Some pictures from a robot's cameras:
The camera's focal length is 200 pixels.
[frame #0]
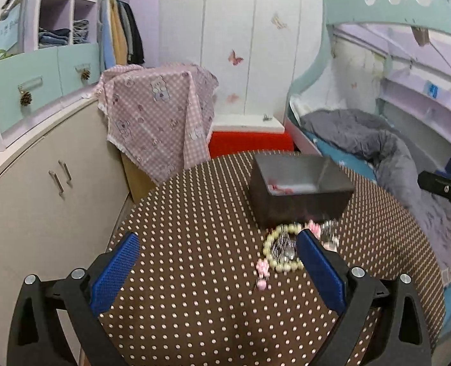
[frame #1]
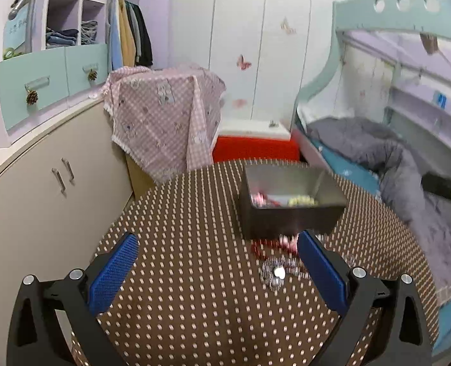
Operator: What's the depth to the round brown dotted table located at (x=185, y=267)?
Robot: about 22.0 cm
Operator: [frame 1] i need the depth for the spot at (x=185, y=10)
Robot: about 105.9 cm
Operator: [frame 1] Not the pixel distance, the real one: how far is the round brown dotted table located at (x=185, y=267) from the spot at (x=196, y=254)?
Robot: about 2.4 cm
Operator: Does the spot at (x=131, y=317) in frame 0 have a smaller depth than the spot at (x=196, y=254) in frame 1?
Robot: yes
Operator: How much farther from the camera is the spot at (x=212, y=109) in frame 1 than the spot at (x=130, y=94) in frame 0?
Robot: 45.7 cm
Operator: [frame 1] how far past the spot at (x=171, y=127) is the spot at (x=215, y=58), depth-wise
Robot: about 42.1 cm
